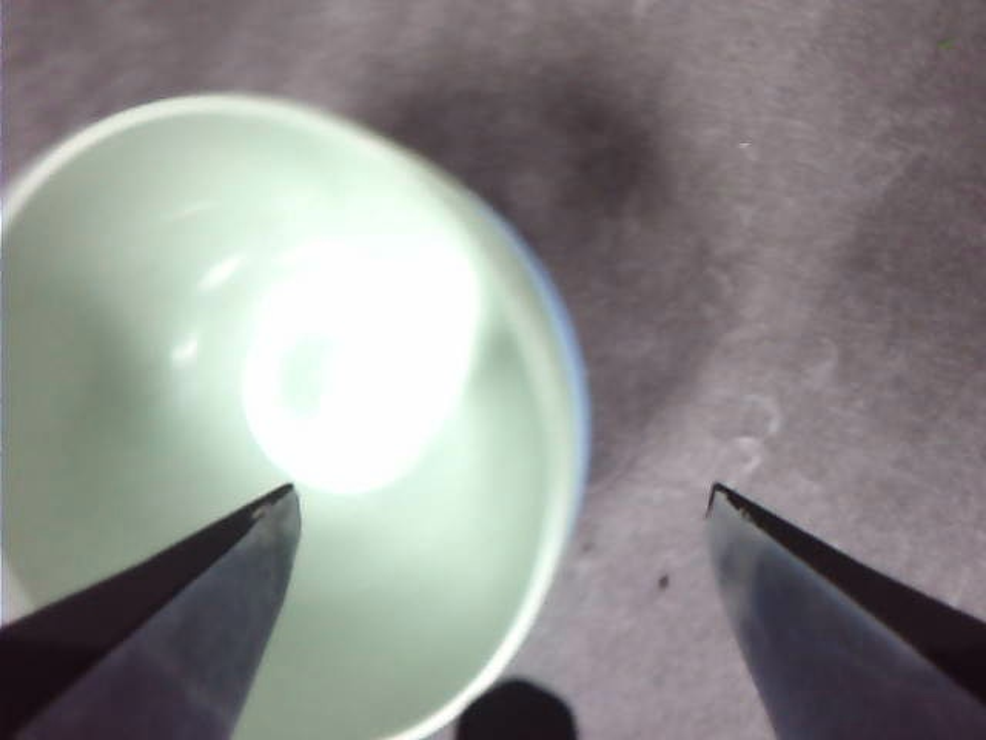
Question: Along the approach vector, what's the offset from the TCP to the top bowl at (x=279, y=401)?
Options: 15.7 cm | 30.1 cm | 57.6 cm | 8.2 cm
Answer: 8.2 cm

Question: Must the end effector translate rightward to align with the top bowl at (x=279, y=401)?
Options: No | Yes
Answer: No

